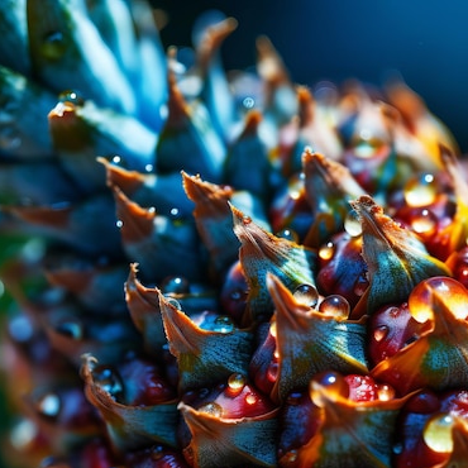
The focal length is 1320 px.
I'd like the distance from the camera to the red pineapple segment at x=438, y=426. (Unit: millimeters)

Around 152 mm.

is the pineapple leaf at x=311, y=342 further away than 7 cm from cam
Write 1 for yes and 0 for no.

1

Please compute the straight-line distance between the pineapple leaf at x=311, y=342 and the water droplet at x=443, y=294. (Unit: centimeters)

Around 1.7 cm.

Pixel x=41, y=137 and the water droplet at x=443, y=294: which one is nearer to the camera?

The water droplet at x=443, y=294.

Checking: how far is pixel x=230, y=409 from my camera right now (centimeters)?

Around 16.0 cm.

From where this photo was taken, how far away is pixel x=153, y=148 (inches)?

Around 7.2 in.

